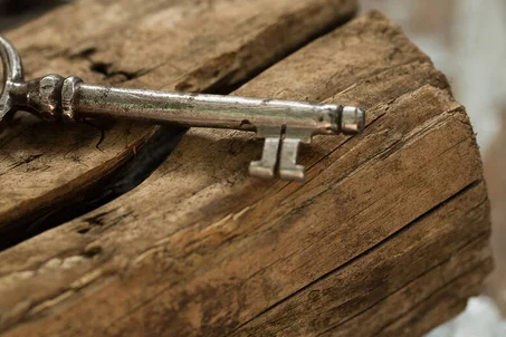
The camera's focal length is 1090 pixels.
Prompt: What is the length of the key shaft at its widest or tallest, whichever is longer?
Response: 5.2 cm

Prompt: Width of the key teeth at (x=280, y=154) please.
Response: 1.0 cm

Prompt: will need to grip the key shaft, how wide is it
Response: 0.5 cm

Prompt: Depth reading at the key shaft?
Response: 18.7 cm

